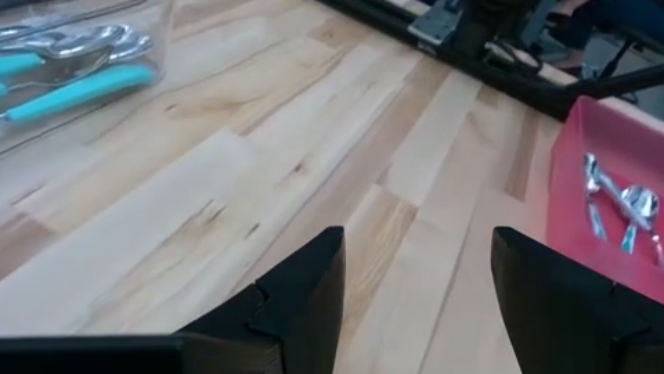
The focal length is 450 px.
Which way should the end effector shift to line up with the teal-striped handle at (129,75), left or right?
left

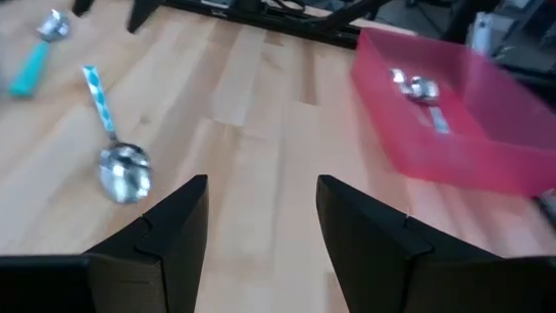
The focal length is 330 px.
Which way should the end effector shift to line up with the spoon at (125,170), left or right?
left

